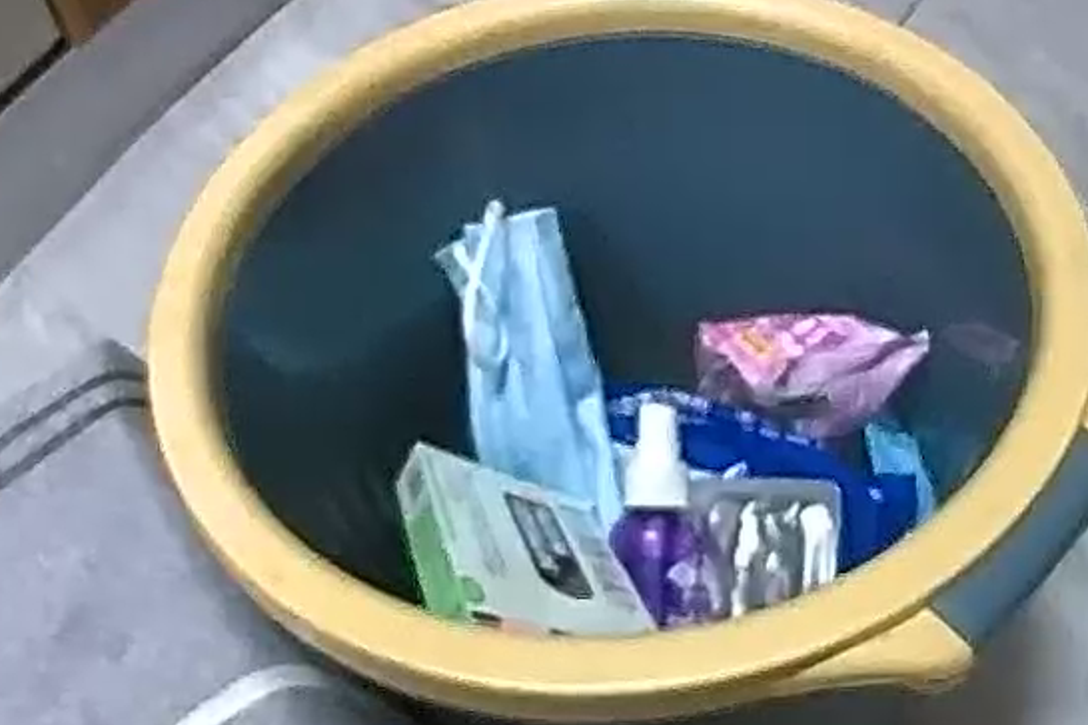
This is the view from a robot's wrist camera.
Input: To nest the pink wrapper onto the small purple bottle at x=655, y=536, which horizontal direction must the pink wrapper move as the camera sees it: right or left? Return JSON.
Output: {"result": "left"}
Input: Would a small pan to the right move the pink wrapper closer to the edge of the picture? Return JSON.
Output: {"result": "no"}
